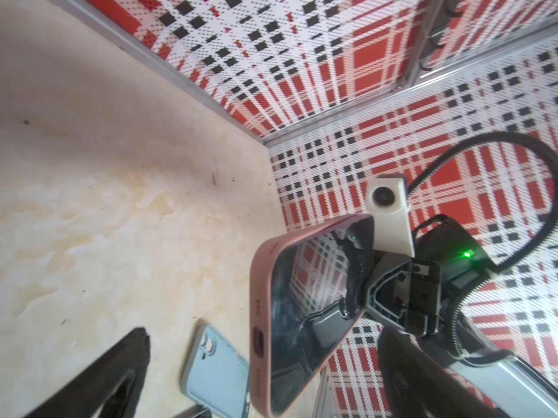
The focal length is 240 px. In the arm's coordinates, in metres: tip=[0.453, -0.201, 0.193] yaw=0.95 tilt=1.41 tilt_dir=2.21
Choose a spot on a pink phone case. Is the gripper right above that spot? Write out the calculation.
Pink phone case: at (259, 325)
Where the gripper would land: (260, 343)
Error right in the image ~ -0.002 m
Error up in the image ~ 0.006 m
Image right, in the arm's axes = (cos(yaw), sin(yaw)) = (cos(0.95), sin(0.95)) = (0.582, 0.813)
Image up, in the arm's axes = (-sin(yaw), cos(yaw)) = (-0.813, 0.582)
Move = error right * image right + error up * image up = -0.002 * (0.582, 0.813) + 0.006 * (-0.813, 0.582) = (-0.006, 0.002) m
New position = tip + move = (0.453, -0.201) + (-0.006, 0.002) = (0.447, -0.199) m
Distance to move = sqrt((-0.006)**2 + 0.002**2) = 0.006 m
Lined up (within 0.02 m)? 0.006 < 0.02, so yes
